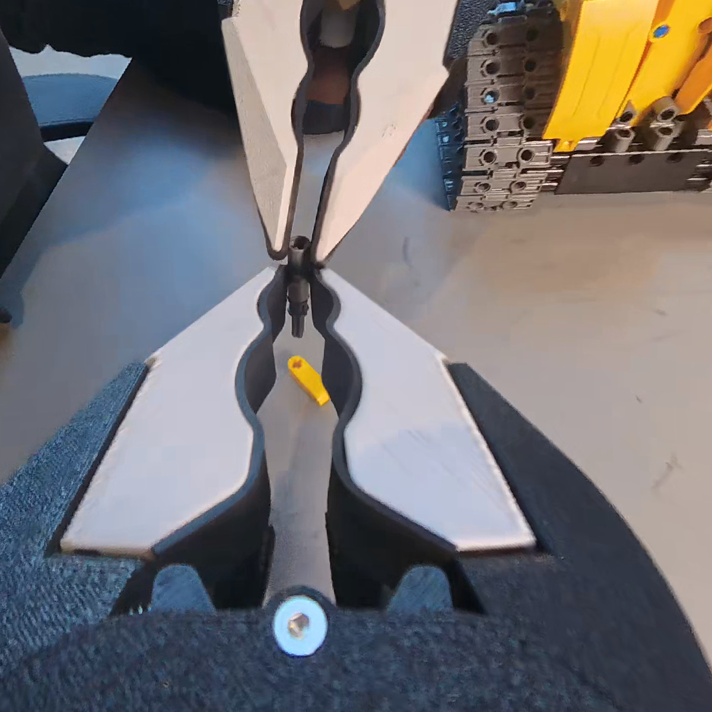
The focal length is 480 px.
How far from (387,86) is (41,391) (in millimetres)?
194

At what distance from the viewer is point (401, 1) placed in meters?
0.13

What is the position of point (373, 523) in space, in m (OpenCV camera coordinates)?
(0.002, 0.024, 0.072)

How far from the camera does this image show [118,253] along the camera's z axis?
24.2cm

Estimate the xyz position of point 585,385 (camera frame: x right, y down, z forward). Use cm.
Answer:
(9.0, 1.0, 20.5)

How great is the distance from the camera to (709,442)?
0.637 feet

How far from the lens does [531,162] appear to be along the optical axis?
0.21 m

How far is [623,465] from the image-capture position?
190 mm

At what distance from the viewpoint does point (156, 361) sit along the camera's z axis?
9.2 cm

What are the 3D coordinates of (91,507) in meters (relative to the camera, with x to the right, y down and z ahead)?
(-0.038, 0.021, 0.066)

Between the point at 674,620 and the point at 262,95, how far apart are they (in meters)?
0.13

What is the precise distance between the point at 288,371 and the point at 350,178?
0.338 ft

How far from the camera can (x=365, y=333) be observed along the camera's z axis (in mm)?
105

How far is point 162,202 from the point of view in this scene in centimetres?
26.0

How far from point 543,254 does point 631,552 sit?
0.19 m

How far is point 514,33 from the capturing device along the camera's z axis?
201mm
